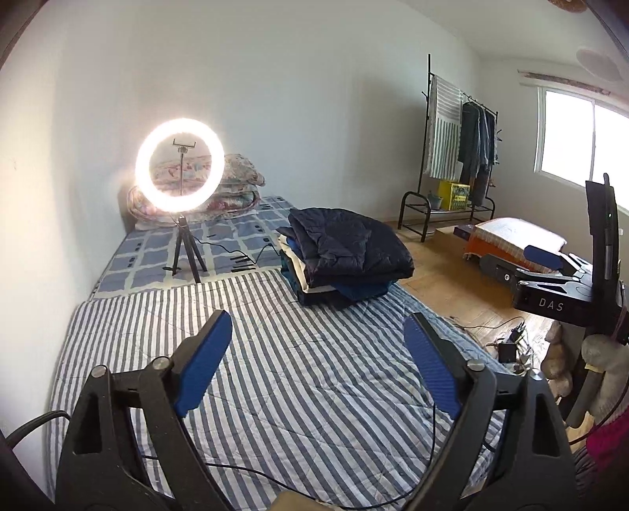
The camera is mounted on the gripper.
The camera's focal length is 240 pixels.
Estimate the distance between the camera and point x=375, y=108. In m, please. Format: JSON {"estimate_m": 1.83}
Is point x=182, y=314 less than 0.2 m away from where the picture was taken? Format: JSON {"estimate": false}
how far between point x=375, y=108 and point x=277, y=141
In m, please. Format: JSON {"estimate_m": 0.97}
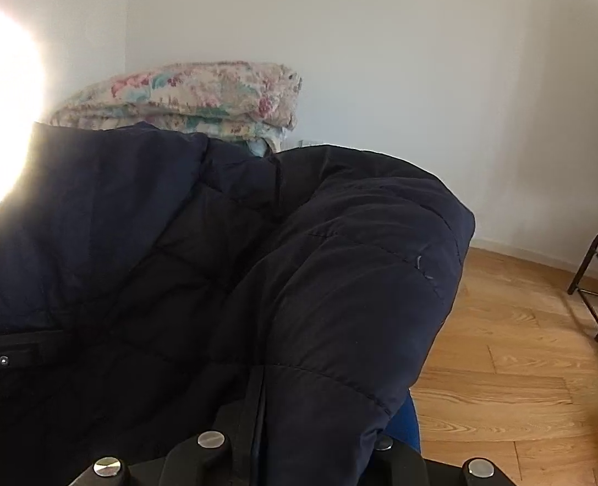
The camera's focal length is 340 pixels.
Estimate the distance between the camera and point x=515, y=94. In m, please. Format: JSON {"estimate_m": 1.22}
Is point x=475, y=150 less than 2.9 m away from where the picture was taken? Format: JSON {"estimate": true}
how far between point x=475, y=150 and point x=337, y=78
In m, please. Format: JSON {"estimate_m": 0.69}
